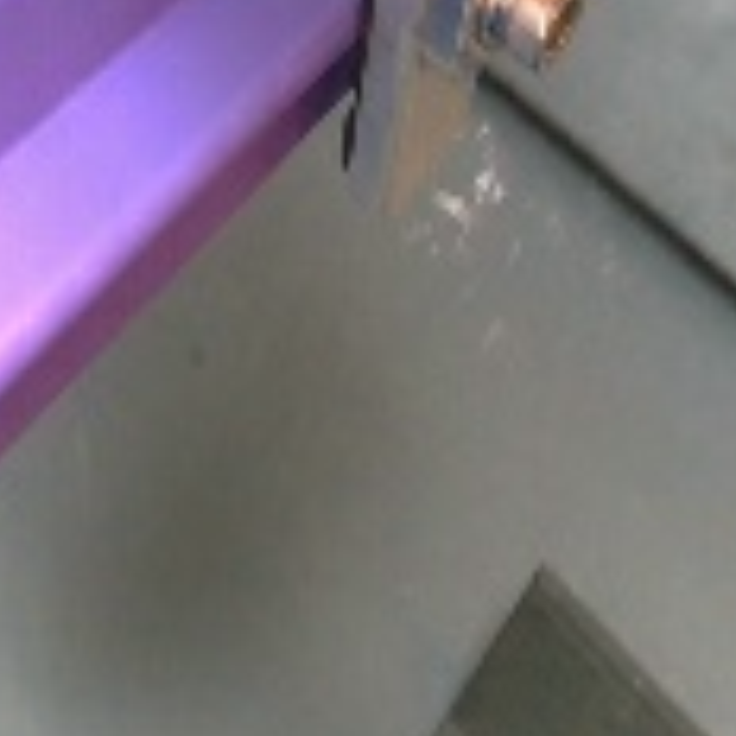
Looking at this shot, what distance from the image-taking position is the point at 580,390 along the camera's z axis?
330 mm

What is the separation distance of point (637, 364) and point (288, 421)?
0.115 meters

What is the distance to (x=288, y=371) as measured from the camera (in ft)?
1.026

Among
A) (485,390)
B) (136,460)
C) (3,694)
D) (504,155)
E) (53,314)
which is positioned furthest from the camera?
(504,155)

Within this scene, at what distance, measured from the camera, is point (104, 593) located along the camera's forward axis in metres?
0.278

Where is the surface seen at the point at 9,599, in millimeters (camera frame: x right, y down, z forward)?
(-100, 49, 272)

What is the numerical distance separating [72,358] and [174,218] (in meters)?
0.018

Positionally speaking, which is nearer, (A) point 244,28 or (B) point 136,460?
(A) point 244,28

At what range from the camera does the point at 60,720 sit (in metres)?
0.264

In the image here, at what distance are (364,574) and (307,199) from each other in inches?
3.85

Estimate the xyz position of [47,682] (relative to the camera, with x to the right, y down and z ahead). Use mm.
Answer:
(-87, 64, 267)

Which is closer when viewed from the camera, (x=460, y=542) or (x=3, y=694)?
(x=3, y=694)

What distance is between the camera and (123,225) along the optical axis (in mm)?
115

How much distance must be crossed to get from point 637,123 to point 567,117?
23 millimetres

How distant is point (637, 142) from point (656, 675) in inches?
5.13

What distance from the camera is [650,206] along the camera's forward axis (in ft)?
1.147

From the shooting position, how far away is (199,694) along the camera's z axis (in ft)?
0.899

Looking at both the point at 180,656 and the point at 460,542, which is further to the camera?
the point at 460,542

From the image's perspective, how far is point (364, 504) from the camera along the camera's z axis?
0.992 feet

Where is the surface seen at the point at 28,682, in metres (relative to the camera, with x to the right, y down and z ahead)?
(-0.092, 0.064, 0.266)

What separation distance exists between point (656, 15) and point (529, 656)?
17.0 centimetres

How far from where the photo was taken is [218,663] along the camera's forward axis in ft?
0.912

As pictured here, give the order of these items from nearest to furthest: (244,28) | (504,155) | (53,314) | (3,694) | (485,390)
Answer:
(53,314)
(244,28)
(3,694)
(485,390)
(504,155)
